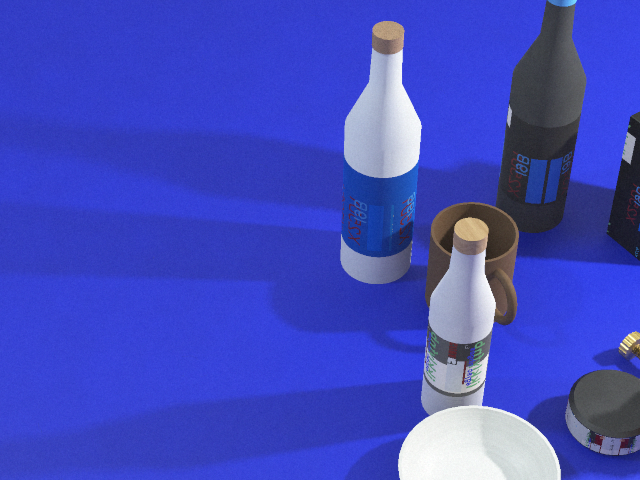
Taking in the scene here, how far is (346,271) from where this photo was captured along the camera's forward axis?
157.9 cm

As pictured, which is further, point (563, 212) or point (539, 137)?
point (563, 212)

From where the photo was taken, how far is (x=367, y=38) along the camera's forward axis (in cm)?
188.3

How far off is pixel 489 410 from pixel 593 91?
56.1 centimetres

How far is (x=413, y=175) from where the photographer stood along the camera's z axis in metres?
1.484

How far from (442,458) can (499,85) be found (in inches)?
23.15

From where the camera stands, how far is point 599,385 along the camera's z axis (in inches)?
56.07

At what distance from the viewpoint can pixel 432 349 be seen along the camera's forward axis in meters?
1.380

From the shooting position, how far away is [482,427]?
140.6cm

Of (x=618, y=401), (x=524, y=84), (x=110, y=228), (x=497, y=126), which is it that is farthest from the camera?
(x=497, y=126)

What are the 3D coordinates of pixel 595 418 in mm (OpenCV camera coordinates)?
(260, 168, 1395)

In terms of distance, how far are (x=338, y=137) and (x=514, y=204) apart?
0.245 metres

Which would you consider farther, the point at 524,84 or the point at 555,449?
the point at 524,84

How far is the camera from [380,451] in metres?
1.407

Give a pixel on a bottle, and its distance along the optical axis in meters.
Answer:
(459,325), 1.337 meters

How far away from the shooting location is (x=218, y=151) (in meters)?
1.720

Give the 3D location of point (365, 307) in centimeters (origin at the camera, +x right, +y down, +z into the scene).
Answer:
(4.7, 7.0, 154.3)

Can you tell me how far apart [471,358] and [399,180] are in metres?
0.207
